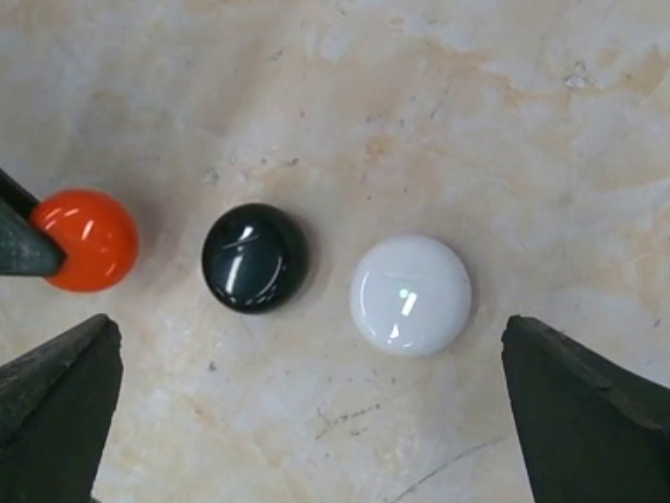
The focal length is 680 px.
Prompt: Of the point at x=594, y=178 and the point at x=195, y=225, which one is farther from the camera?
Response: point at x=195, y=225

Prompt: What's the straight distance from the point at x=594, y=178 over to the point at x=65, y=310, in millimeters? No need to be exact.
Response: 261

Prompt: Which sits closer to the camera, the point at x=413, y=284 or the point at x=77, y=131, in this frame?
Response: point at x=413, y=284

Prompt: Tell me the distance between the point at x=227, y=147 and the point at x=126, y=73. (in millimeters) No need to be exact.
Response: 76

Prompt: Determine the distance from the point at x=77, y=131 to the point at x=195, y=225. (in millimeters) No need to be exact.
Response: 92

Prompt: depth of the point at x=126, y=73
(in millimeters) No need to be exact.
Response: 354

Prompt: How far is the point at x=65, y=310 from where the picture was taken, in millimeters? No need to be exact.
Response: 349

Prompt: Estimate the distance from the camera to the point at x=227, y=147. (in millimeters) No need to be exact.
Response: 328

